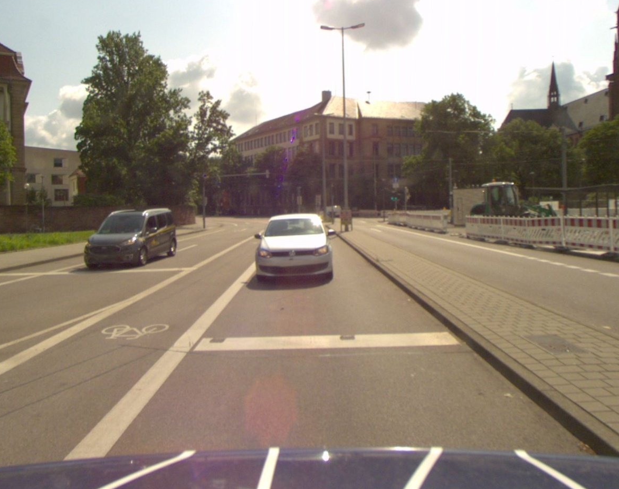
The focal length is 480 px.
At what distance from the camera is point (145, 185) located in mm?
48309

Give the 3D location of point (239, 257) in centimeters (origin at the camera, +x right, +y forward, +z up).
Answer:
(-259, 1720, -45)

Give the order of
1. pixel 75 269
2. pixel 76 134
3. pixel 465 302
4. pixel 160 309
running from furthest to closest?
pixel 76 134, pixel 75 269, pixel 160 309, pixel 465 302

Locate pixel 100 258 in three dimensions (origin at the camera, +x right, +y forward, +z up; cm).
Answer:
(-627, 1390, -41)

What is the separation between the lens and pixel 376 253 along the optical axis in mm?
15394

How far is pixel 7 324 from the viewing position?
7631 millimetres

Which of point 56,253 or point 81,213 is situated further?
point 81,213

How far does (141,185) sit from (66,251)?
29.5 metres

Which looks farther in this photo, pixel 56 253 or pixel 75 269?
pixel 56 253

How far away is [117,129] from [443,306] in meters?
53.2

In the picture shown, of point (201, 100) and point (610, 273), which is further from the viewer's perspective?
point (201, 100)

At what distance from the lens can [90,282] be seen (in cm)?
1223

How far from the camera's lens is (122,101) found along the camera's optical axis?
5135cm

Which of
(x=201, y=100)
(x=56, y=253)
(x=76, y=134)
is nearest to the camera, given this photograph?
(x=56, y=253)

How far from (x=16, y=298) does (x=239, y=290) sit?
5.08 meters

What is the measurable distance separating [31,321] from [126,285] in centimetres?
388

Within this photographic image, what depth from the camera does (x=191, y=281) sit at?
38.4 feet

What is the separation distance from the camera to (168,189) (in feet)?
159

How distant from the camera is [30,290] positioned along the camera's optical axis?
36.6 feet

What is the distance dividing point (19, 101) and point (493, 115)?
6990 centimetres

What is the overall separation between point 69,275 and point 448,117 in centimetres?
7610

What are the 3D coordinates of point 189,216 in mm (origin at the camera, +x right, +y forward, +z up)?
(-14371, 55665, 3316)

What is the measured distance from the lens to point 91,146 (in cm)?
7240
